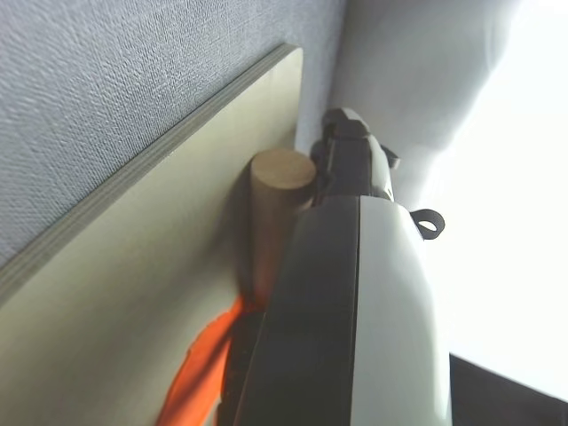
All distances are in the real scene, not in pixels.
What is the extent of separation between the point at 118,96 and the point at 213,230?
0.055 metres

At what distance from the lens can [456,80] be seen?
185 mm

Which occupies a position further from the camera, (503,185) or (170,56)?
(503,185)

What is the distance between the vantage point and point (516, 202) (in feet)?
0.836

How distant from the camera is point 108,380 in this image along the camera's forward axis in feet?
0.252

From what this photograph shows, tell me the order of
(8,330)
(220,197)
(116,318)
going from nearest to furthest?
(8,330)
(116,318)
(220,197)

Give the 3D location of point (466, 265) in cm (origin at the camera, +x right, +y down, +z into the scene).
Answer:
(18.9, 5.0, 33.8)

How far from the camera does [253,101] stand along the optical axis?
9.8 cm

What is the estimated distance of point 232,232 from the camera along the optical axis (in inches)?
4.72

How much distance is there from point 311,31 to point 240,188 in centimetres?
8.6

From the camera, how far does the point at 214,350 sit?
5.30 inches

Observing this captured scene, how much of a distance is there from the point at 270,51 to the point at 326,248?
0.084 m

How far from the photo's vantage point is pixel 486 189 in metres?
0.252

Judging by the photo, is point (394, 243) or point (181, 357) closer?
point (394, 243)

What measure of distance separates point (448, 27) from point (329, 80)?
0.077 meters

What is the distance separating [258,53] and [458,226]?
0.883ft

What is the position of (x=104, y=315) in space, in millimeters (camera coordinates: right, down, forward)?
(-48, 22, 67)

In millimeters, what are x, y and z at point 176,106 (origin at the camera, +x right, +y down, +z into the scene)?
(-34, -30, 73)

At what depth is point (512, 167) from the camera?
23.0cm

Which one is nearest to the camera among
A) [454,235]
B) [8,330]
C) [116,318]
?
[8,330]

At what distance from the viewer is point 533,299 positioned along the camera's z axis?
34.2 cm

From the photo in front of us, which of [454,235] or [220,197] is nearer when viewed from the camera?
[220,197]

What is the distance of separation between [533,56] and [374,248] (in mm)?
195
